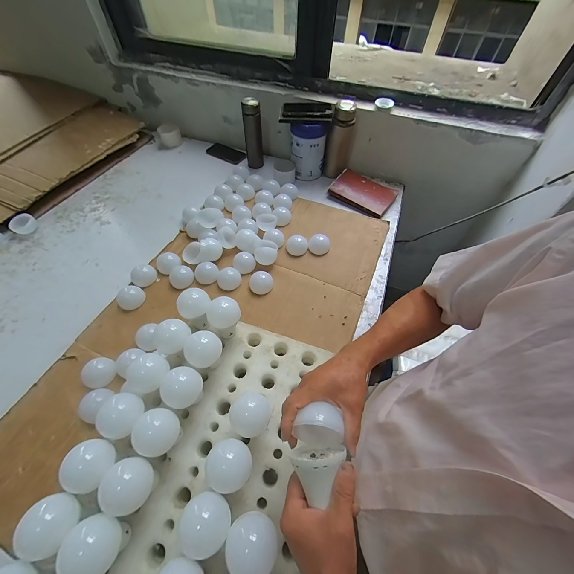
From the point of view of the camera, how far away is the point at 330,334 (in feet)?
2.17

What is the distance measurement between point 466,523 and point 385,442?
10.8 cm

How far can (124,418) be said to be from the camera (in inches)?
16.12

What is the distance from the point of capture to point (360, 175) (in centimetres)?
99.3

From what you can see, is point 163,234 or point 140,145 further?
point 140,145

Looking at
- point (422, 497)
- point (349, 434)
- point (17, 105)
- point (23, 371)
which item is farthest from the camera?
point (17, 105)

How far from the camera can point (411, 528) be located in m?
0.26

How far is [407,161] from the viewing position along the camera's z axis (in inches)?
37.12

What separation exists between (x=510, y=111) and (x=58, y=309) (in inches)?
56.62

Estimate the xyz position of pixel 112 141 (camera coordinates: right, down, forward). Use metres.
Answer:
(-0.687, -0.573, 1.038)

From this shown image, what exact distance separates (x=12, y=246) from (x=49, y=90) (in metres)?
0.87

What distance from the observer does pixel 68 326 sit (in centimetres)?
66.8

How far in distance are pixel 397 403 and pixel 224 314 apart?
33.2 cm

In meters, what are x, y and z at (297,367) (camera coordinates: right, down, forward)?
(0.020, 0.164, 0.537)

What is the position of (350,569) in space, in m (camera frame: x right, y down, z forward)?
(0.058, 0.257, 0.240)

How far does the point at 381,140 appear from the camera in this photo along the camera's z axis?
909 mm

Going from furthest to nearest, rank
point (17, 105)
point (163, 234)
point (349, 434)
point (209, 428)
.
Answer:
point (17, 105), point (163, 234), point (209, 428), point (349, 434)

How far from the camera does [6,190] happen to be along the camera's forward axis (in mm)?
867

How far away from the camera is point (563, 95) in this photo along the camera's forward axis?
739mm

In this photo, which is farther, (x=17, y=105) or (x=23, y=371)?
(x=17, y=105)

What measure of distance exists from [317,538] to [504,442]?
192mm

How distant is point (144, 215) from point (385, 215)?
2.682 ft

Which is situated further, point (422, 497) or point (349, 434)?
point (349, 434)
